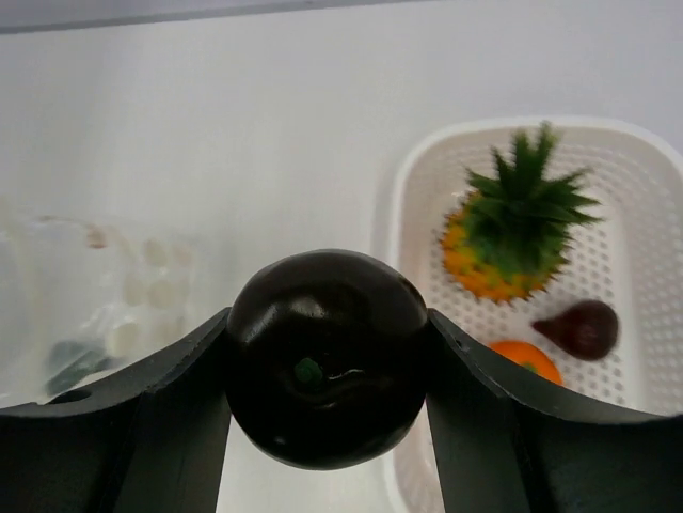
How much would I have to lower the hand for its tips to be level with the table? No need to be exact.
around 28 centimeters

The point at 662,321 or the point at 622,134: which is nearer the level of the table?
the point at 662,321

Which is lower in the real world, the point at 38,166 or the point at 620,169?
the point at 38,166

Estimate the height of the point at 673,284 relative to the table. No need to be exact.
around 6 centimeters

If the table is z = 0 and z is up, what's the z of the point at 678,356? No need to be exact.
around 5 centimeters

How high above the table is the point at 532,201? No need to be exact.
around 16 centimeters

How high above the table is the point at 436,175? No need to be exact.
around 5 centimeters

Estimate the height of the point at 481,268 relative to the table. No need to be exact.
around 9 centimeters

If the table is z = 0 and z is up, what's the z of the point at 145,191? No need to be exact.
around 0 centimeters

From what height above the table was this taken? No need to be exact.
around 42 centimeters

